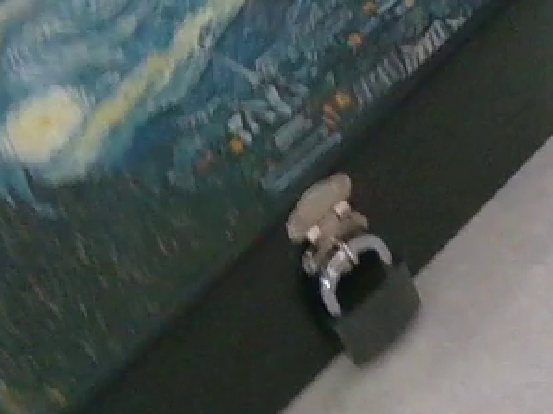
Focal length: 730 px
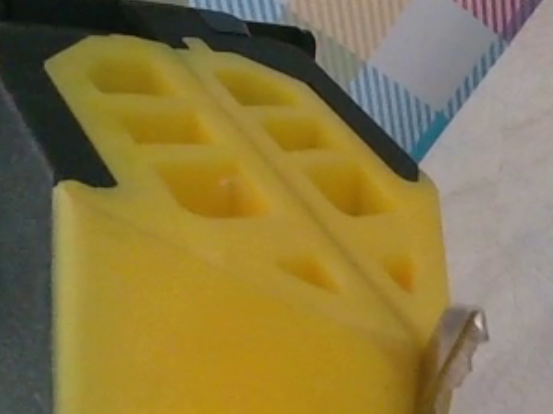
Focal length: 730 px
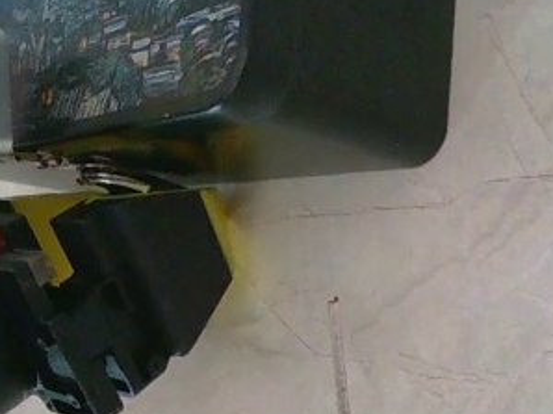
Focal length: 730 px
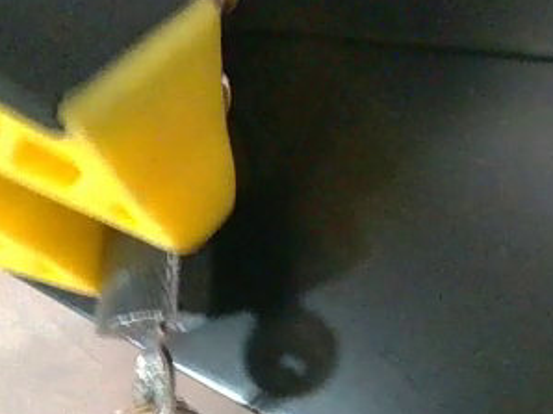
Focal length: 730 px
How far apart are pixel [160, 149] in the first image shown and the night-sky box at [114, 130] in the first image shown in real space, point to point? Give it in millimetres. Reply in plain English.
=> The segment joining pixel [160, 149] in the first image shown and the night-sky box at [114, 130] in the first image shown has a length of 19 mm.
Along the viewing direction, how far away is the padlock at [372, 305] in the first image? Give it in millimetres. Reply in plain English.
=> The padlock at [372, 305] in the first image appears at a camera distance of 225 mm.
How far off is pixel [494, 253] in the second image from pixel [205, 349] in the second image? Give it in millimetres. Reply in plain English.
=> Pixel [205, 349] in the second image and pixel [494, 253] in the second image sit about 424 mm from each other.
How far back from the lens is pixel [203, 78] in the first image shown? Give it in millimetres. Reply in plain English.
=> The photo places pixel [203, 78] in the first image shown at a depth of 227 mm.
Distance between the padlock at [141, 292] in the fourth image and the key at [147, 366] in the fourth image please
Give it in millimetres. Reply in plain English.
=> In the real scene, the padlock at [141, 292] in the fourth image and the key at [147, 366] in the fourth image are separated by 14 mm, point to point.
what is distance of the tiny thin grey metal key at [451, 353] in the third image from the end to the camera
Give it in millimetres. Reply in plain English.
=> Looking through the camera, the tiny thin grey metal key at [451, 353] in the third image from the end is about 67 mm away.
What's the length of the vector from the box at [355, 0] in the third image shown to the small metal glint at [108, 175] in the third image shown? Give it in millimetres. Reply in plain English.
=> As the crow flies, the box at [355, 0] in the third image shown to the small metal glint at [108, 175] in the third image shown is 115 mm.
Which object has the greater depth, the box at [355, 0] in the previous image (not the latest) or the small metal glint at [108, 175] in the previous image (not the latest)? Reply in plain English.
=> Measured from the camera, the farther of the box at [355, 0] in the previous image (not the latest) and the small metal glint at [108, 175] in the previous image (not the latest) is the small metal glint.
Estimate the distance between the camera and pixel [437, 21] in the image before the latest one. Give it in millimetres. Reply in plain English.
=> Pixel [437, 21] in the image before the latest one is at a depth of 224 mm.
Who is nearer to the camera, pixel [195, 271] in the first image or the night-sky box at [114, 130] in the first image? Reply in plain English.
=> For pixel [195, 271] in the first image versus the night-sky box at [114, 130] in the first image, closer to the camera is pixel [195, 271] in the first image.
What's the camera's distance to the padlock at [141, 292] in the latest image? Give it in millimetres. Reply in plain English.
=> The padlock at [141, 292] in the latest image appears at a camera distance of 134 mm.
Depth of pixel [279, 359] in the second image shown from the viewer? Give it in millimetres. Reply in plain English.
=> From the lens, pixel [279, 359] in the second image shown is about 68 mm away.
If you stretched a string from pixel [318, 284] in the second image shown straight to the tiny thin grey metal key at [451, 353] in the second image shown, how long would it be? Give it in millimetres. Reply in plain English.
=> A straight line from pixel [318, 284] in the second image shown to the tiny thin grey metal key at [451, 353] in the second image shown would be 15 mm long.
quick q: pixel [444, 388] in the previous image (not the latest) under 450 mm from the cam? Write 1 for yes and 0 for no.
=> 1
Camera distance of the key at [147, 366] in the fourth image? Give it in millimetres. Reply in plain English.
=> From the lens, the key at [147, 366] in the fourth image is about 134 mm away.
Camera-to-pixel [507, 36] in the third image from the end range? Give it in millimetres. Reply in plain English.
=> The distance between the lens and pixel [507, 36] in the third image from the end is 662 mm.
